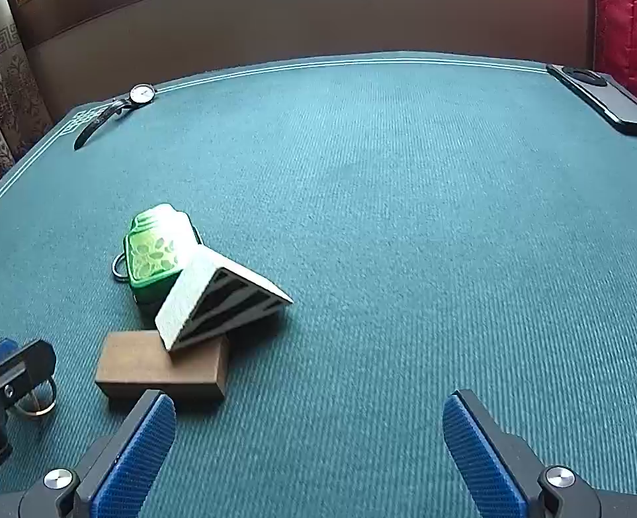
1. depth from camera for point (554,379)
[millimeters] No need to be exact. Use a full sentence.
From the viewpoint of this photo, point (554,379) is 145 mm away.
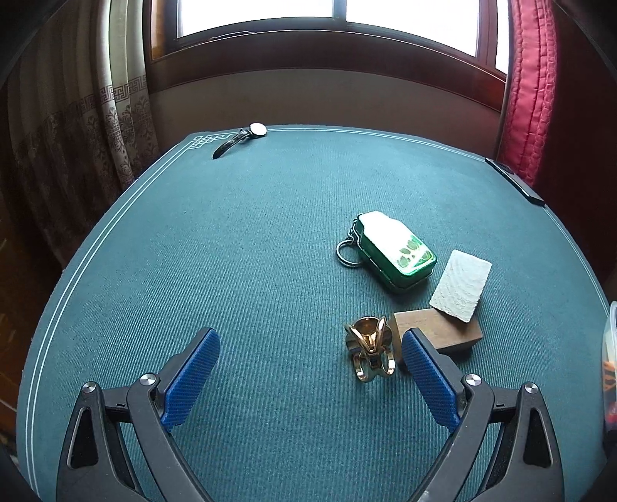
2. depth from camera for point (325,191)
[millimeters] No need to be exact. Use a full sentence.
From the viewpoint of this photo, point (325,191) is 238 mm away.
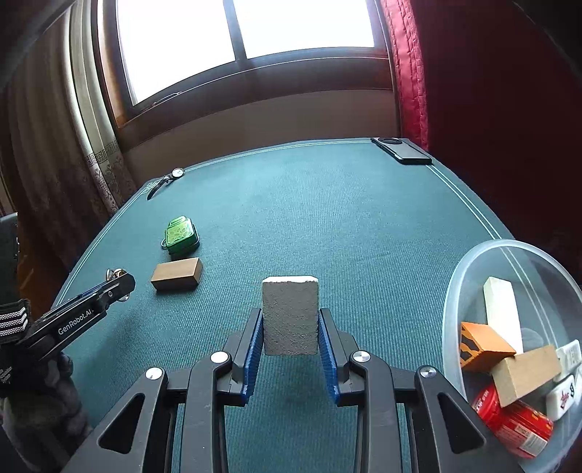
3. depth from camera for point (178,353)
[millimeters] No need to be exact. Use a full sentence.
From the viewpoint of this photo, point (178,353) is 163 mm away.
